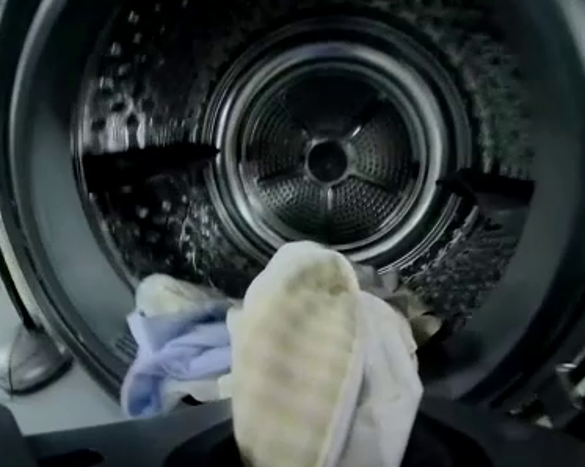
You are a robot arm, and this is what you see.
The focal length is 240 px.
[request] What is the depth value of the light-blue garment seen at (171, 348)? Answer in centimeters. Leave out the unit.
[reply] 17.8
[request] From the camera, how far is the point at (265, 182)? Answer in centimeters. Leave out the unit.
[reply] 55.9
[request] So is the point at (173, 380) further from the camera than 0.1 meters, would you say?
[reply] Yes
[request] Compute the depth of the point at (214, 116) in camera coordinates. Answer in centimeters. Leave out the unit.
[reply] 50.4
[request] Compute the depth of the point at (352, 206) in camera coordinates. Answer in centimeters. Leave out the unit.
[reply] 52.3
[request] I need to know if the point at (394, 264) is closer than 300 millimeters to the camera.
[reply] No
